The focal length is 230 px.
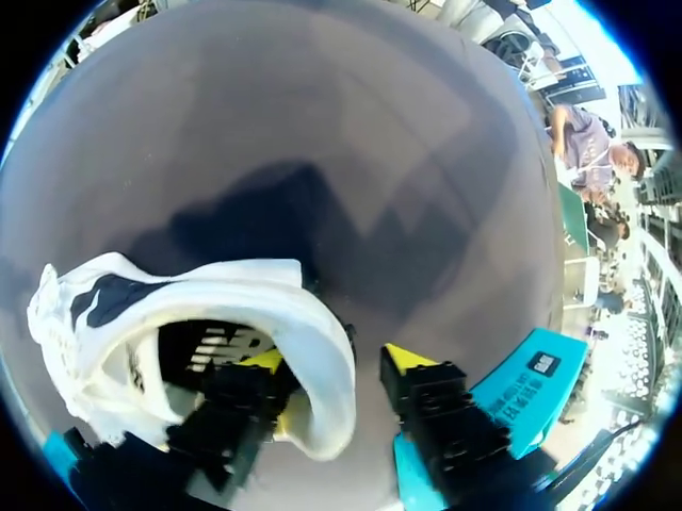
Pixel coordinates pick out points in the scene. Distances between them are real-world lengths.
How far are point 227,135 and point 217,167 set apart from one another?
0.03 m

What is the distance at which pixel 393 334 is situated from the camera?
0.641 ft

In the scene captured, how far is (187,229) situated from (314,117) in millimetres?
134

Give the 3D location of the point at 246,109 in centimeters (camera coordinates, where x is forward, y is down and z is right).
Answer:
(14.1, -12.2, -7.5)

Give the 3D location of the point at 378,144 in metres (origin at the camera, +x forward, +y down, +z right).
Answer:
(0.178, -0.103, 0.035)

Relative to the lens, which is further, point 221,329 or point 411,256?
point 411,256

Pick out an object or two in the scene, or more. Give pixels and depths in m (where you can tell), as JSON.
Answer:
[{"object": "shoe", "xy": [161, 320], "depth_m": 0.070}, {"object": "insole", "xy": [218, 345]}]

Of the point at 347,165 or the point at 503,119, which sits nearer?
the point at 347,165

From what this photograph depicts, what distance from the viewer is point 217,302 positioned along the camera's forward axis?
0.246ft

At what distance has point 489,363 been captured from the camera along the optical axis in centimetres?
25.9

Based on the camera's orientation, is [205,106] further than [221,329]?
Yes

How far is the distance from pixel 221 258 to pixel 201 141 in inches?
3.72

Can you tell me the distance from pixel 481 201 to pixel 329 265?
198 millimetres

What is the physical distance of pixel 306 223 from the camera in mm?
164

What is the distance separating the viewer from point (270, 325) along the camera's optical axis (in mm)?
79

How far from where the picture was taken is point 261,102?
14.4 cm

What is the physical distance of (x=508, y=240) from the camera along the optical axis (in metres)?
0.25

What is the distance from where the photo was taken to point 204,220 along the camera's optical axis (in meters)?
0.14
